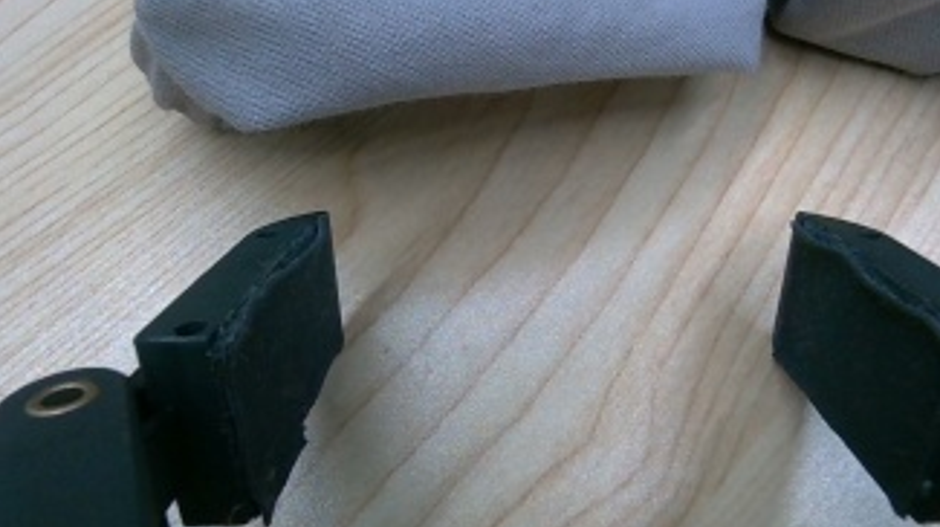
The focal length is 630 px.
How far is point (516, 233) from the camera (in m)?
0.117
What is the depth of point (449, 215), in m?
0.118
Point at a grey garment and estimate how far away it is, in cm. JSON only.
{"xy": [310, 21], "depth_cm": 9.1}
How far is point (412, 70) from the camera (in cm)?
9.6
